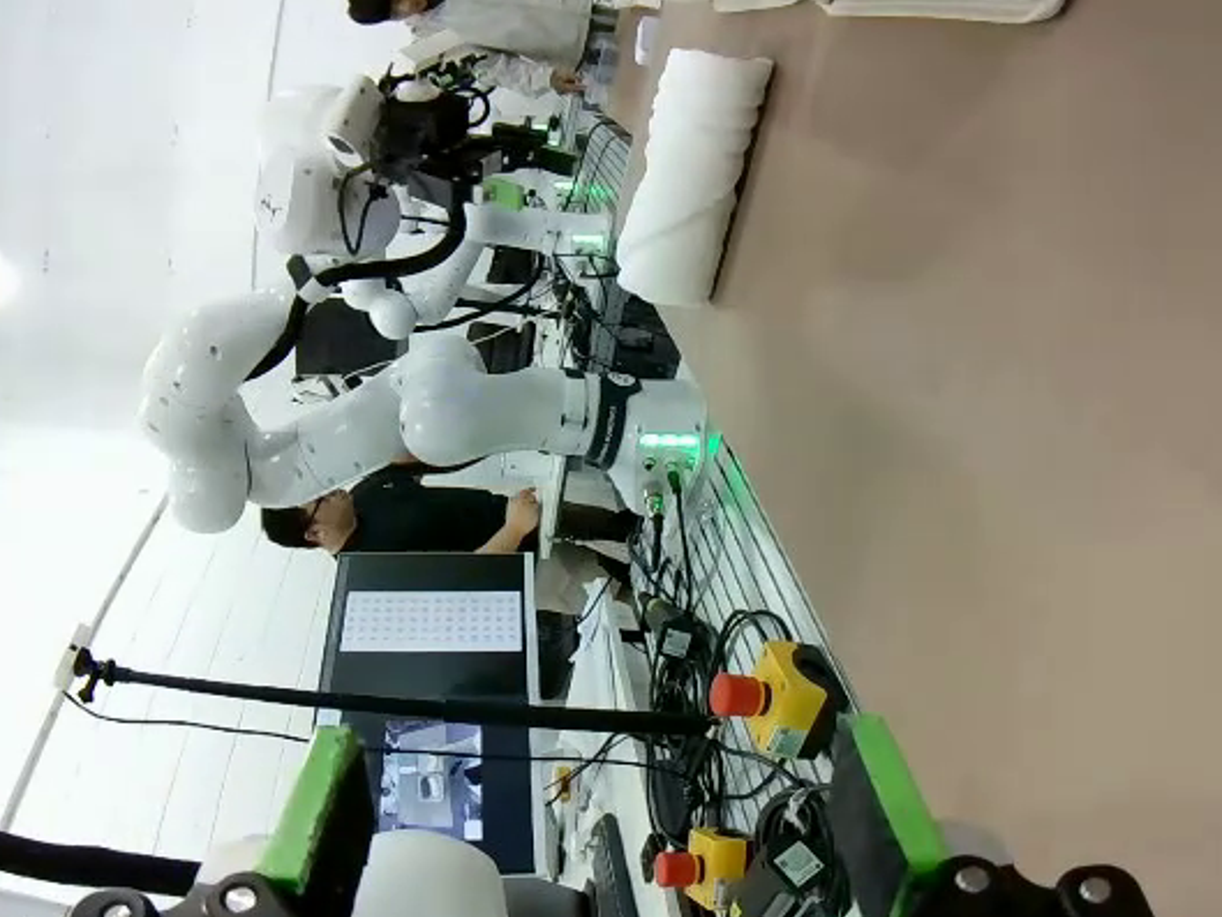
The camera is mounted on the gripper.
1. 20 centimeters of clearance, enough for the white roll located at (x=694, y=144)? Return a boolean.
true
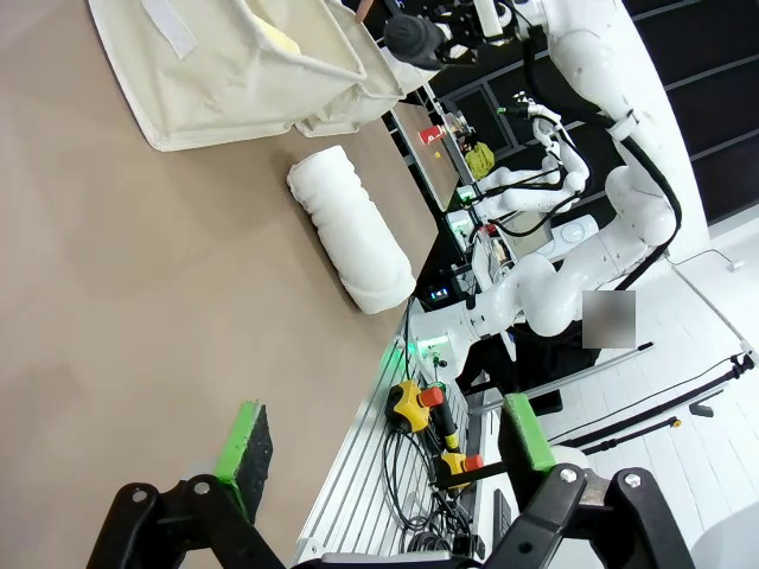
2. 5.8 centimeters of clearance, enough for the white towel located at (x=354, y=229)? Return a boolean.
false
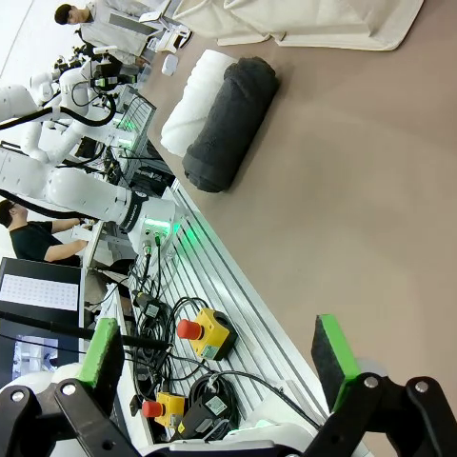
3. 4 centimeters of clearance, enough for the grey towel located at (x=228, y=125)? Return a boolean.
false
